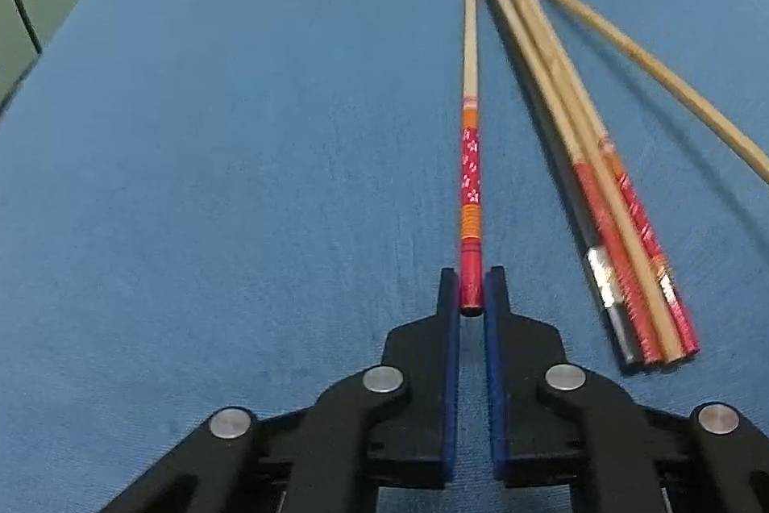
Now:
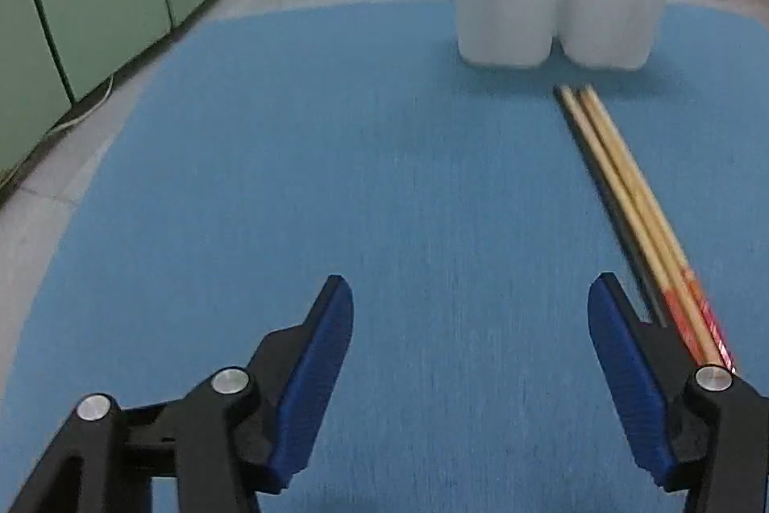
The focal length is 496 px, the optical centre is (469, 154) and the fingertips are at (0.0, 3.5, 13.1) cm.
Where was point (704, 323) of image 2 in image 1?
[624, 200]
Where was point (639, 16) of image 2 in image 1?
out of view
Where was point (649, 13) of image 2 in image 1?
out of view
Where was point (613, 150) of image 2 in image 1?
[532, 22]
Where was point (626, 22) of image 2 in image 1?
out of view
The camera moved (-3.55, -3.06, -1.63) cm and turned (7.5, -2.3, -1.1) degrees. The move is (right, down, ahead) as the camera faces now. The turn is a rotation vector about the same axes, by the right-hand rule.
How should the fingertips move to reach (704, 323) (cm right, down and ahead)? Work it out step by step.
Same point in image 1: (624, 200)
Lens distortion: too large to triangulate
Estimated depth: about 17.9 cm
Right of the camera: about 9.7 cm
Down from the camera: about 7.0 cm
Offset = (right, down, depth) - fingertips = (9.7, 7.0, 17.9) - (0.0, 3.5, 13.1) = (9.7, 3.5, 4.8) cm
Would the fingertips close on that exact spot? no
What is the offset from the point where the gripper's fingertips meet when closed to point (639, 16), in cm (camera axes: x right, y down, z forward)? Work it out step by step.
Same point in image 1: out of view, so can't triangulate
Estimated depth: about 31.2 cm
Right of the camera: about 11.5 cm
Down from the camera: about -9.3 cm
Offset = (right, down, depth) - fingertips = (11.5, -9.3, 31.2) - (0.0, 3.5, 13.1) = (11.5, -12.8, 18.1) cm
Would the fingertips close on that exact spot? no
